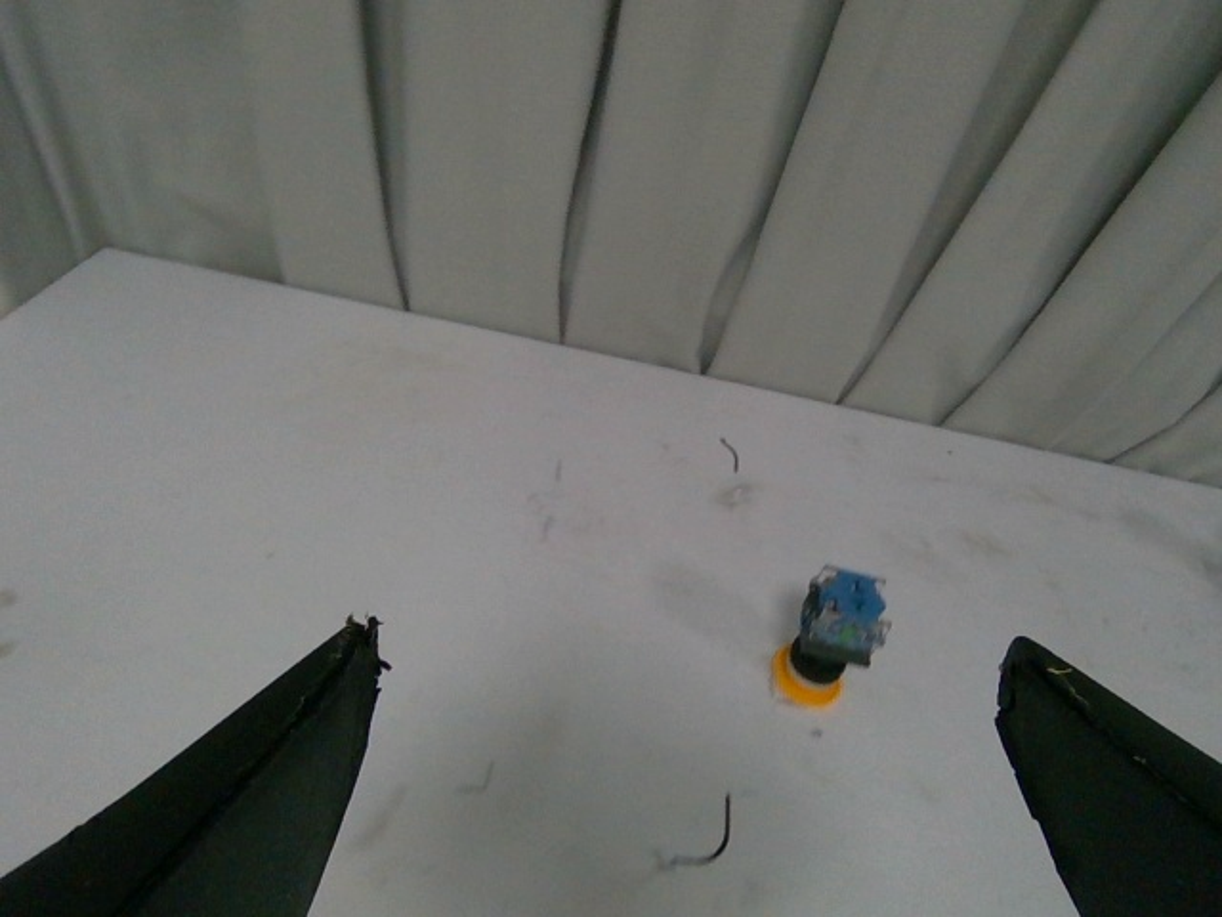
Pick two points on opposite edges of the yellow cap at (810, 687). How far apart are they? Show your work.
Physical size ≈ 3.6 cm
Opposite edges: (772, 662), (832, 702)
Apparent size = √((832 - 772)² + (702 - 662)²) = 72 px
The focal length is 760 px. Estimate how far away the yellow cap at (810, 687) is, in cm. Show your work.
Depth = focal length × physical size / apparent size = 760 × 3.6 / 72 = 38.0 cm
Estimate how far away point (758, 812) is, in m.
0.35
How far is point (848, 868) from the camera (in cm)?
34.3
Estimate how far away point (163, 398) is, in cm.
48.9
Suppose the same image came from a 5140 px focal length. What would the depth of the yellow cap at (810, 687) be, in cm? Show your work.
Depth = focal length × physical size / apparent size = 5140 × 3.6 / 72 = 257.0 cm
